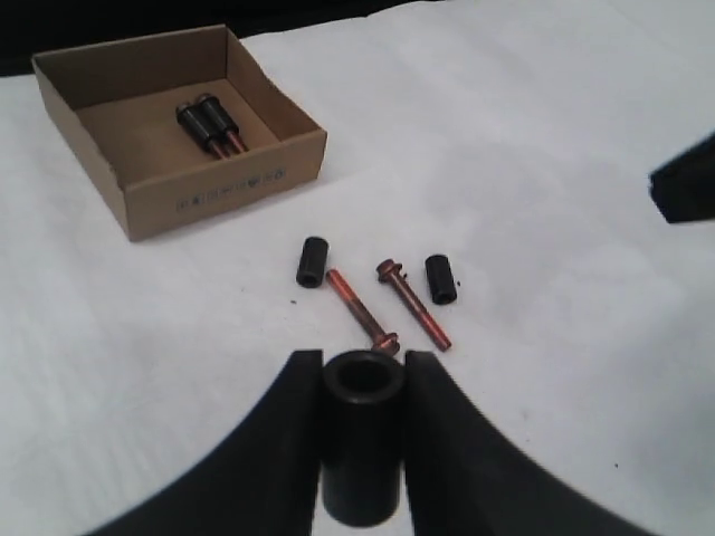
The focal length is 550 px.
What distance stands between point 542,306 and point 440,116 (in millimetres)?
222

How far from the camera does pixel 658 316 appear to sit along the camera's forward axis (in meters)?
0.423

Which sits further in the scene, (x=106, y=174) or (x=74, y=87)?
(x=74, y=87)

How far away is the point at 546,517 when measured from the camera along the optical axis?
62 mm

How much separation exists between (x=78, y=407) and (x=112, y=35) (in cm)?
33.2

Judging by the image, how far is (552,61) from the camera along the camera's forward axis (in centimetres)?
64.8

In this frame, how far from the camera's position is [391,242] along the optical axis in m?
0.418

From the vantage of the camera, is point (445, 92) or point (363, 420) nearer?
point (363, 420)

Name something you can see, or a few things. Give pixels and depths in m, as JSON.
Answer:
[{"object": "sleeve", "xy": [363, 448], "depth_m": 0.102}]

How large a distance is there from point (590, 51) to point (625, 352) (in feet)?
1.424

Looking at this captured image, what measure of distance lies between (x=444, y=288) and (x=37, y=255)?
259 millimetres

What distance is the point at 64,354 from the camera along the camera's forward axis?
0.310 m

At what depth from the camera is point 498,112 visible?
0.559 metres

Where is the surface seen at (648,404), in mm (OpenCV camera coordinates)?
(192, 107, 370)

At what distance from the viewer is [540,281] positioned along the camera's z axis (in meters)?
0.422

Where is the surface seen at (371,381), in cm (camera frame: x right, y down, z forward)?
(0.3, 2.8, 11.1)

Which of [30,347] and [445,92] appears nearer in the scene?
[30,347]

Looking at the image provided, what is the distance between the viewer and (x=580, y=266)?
1.447 ft
